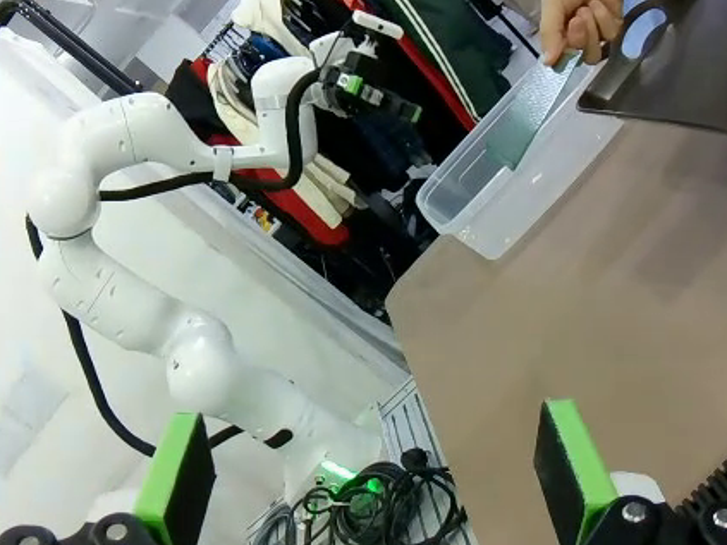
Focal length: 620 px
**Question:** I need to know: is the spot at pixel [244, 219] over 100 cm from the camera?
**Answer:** Yes.

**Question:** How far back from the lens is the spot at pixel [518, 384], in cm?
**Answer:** 66.9 cm.

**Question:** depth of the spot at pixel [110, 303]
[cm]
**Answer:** 88.8 cm.

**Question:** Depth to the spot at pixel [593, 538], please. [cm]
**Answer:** 10.2 cm.

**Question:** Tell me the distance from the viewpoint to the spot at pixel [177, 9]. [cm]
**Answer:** 635.5 cm.

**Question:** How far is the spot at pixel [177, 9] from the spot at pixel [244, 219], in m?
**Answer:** 5.060 m.

